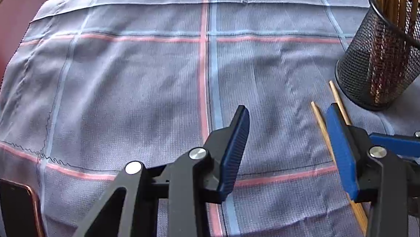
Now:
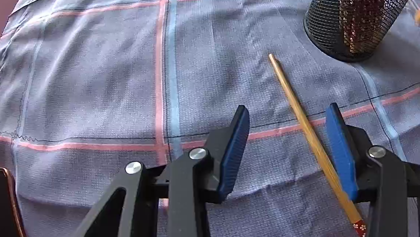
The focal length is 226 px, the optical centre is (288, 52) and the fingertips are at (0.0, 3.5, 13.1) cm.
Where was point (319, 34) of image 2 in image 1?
[349, 85]
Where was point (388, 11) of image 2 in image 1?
[411, 69]
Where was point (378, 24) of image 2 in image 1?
[401, 79]
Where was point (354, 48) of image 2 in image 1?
[379, 99]
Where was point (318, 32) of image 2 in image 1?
[348, 83]
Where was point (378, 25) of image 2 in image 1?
[401, 80]
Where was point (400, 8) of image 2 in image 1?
out of view
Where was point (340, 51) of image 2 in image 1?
[366, 100]
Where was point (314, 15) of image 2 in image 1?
[346, 67]
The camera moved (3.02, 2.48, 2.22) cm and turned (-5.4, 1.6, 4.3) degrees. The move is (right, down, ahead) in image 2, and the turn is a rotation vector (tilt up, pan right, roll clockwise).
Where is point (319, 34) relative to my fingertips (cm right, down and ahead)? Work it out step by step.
Same point in image 1: (349, 85)
Lens distortion: too large to triangulate
Depth: about 20.5 cm
Right of the camera = (x - centre x) * depth / focal length = (319 - 288) * 20.5 / 226 = 2.8 cm
Down from the camera = (y - centre y) * depth / focal length = (34 - 52) * 20.5 / 226 = -1.6 cm
Offset = (right, down, depth) - fingertips = (2.8, -1.6, 20.5) - (0.0, 3.5, 13.1) = (2.8, -5.1, 7.4) cm
Would the fingertips close on that exact spot? no
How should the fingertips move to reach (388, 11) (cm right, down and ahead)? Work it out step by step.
Same point in image 1: (411, 69)
Lens distortion: too large to triangulate
Depth: about 16.5 cm
Right of the camera: about 8.0 cm
Down from the camera: about -3.3 cm
Offset = (right, down, depth) - fingertips = (8.0, -3.3, 16.5) - (0.0, 3.5, 13.1) = (8.0, -6.8, 3.4) cm
Would the fingertips close on that exact spot? no
